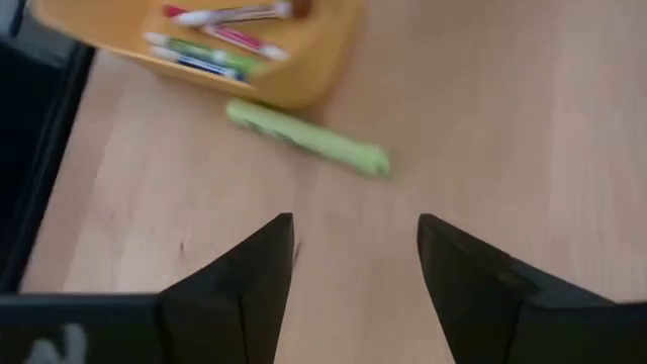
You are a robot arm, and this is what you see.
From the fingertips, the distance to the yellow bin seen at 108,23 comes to 26.6 centimetres.
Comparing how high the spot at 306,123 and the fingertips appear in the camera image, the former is higher.
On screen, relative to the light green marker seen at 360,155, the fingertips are lower.
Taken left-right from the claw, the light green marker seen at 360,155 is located 1.2 centimetres to the right.
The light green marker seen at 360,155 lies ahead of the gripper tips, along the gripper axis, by 10.5 centimetres.
